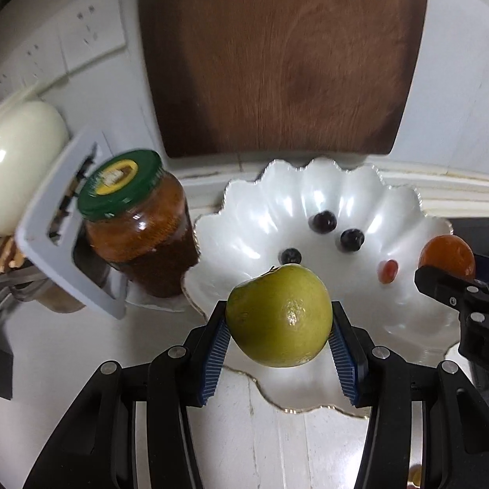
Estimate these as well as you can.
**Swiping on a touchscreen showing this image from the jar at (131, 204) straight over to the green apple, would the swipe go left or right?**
right

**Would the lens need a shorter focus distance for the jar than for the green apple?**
no

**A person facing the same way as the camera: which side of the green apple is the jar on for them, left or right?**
left

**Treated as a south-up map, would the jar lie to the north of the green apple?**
no

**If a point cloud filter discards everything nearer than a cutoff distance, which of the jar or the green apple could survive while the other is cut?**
the jar

